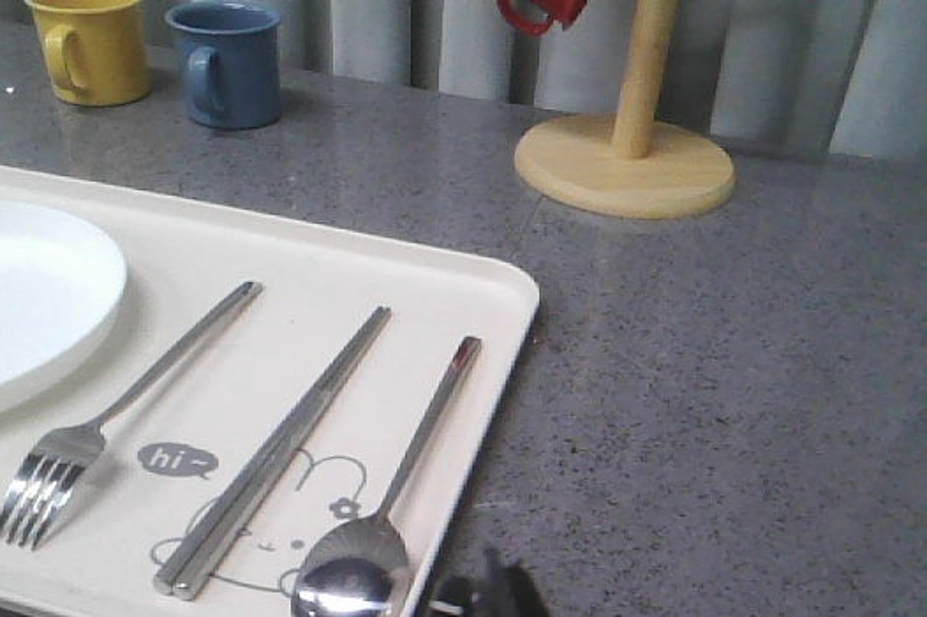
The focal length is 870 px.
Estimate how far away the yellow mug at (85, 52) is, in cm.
59.7
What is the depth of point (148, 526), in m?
0.31
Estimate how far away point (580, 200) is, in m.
0.55
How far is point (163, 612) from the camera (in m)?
0.28
